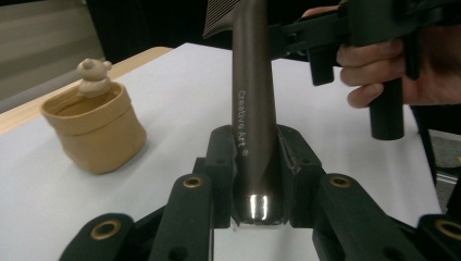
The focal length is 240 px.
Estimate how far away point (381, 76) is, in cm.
17.0
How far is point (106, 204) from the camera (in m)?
0.225
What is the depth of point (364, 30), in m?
0.131
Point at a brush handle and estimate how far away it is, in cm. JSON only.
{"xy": [258, 176], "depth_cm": 7.6}
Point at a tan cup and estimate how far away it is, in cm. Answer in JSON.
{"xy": [95, 123], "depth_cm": 21.9}
